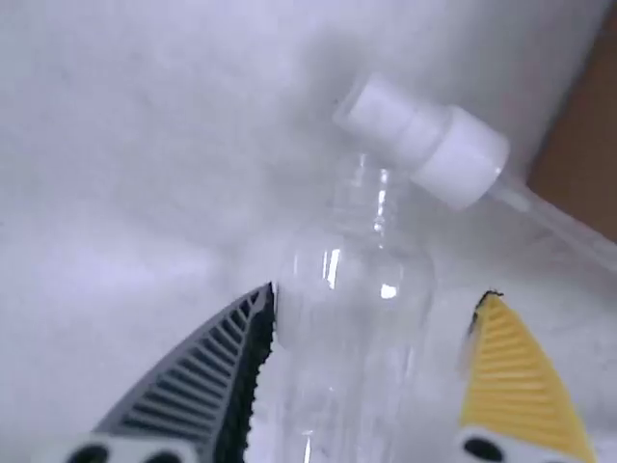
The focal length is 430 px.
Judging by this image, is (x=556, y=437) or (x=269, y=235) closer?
(x=556, y=437)

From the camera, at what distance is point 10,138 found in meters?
0.128

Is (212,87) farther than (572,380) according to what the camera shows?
No

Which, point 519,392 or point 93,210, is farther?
point 93,210

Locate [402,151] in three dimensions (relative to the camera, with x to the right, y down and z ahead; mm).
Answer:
(28, -24, 130)

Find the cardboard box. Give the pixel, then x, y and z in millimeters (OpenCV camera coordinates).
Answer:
[588,145], at (67, -21, 106)

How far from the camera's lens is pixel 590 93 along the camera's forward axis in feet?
0.368

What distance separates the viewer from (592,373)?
16.3 centimetres

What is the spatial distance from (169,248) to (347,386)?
0.075 meters

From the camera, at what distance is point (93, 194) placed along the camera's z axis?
0.439 feet

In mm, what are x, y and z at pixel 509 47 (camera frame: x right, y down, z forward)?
(56, -52, 123)

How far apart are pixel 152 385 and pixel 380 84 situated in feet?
0.320

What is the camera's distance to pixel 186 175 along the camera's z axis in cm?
13.3

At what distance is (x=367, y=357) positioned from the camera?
14.4 cm

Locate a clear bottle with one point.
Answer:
(352, 310)

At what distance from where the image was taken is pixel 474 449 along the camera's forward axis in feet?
0.240

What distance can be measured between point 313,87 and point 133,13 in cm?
5.2

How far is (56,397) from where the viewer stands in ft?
0.516

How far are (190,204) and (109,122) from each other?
32mm
